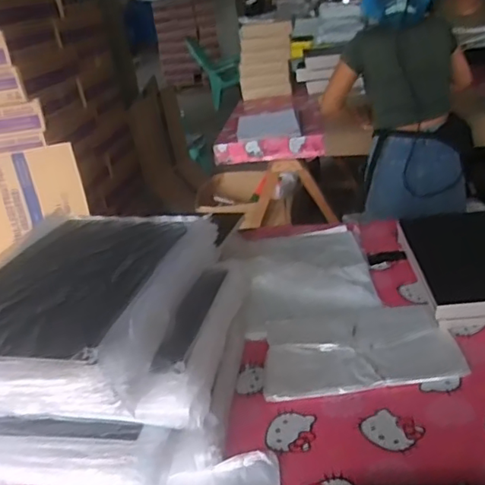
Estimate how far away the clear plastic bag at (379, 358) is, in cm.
101.7
